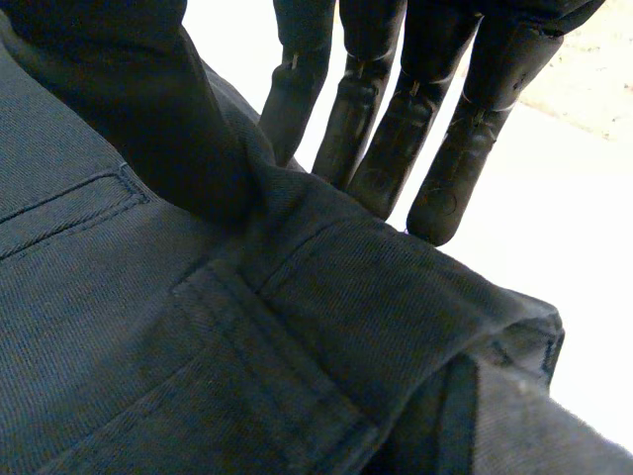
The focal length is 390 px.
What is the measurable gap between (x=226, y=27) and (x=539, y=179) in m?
0.500

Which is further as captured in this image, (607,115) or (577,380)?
(607,115)

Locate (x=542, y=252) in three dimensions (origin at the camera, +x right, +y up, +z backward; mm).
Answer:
(223, -18, -376)

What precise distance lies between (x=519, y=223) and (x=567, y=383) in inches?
6.07

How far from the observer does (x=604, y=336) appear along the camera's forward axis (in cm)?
34.3

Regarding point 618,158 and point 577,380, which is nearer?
point 577,380

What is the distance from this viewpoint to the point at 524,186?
0.413 m

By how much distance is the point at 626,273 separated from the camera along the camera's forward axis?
37.2cm

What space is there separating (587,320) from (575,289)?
29mm

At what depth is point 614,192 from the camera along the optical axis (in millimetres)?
409

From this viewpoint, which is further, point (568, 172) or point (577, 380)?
point (568, 172)

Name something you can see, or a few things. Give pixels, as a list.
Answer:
- shorts (199, 346)

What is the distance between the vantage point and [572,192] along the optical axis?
40.8 centimetres

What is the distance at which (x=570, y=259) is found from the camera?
1.223 feet

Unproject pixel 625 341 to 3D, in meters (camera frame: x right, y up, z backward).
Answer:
(0.278, -0.096, -0.344)

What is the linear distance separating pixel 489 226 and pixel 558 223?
0.229 ft

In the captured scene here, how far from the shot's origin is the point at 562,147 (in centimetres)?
45.5

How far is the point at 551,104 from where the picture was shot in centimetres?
51.8
